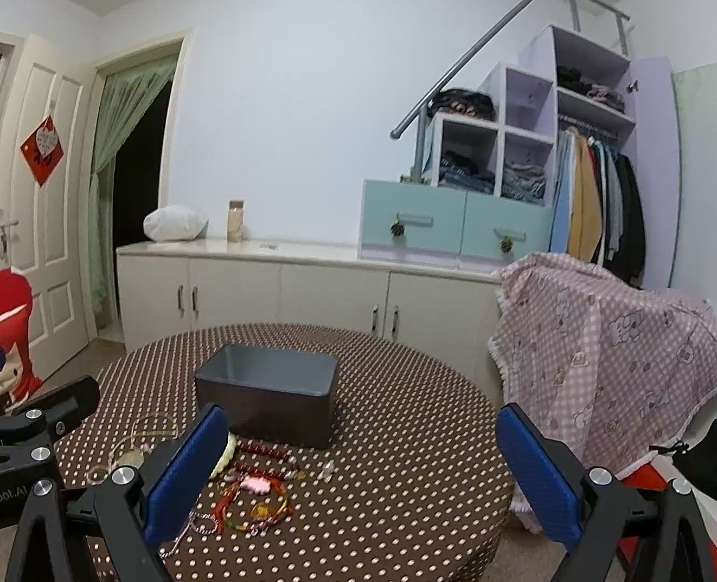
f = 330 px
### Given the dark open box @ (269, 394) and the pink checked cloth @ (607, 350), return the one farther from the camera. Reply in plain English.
The pink checked cloth, I'd say.

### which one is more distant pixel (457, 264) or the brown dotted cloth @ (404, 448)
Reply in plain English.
Pixel (457, 264) is farther.

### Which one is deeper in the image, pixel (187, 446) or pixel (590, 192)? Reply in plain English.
I think pixel (590, 192).

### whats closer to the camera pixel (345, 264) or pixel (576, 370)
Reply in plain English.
It's pixel (576, 370).

